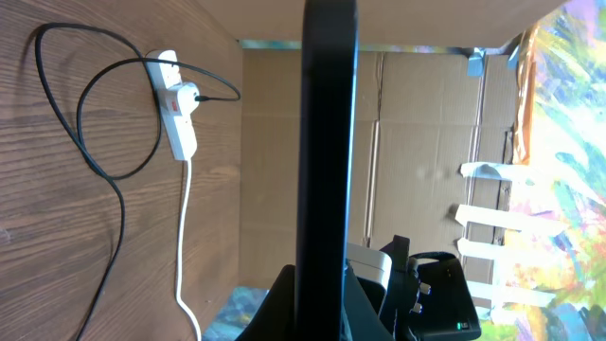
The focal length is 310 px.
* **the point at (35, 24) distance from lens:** 0.319 metres
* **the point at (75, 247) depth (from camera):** 0.384 metres
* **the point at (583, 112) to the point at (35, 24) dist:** 1.274 metres
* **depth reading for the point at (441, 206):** 0.990 metres
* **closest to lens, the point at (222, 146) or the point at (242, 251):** the point at (222, 146)
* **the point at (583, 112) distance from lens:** 0.918 metres
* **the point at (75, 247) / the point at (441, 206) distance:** 0.951 metres
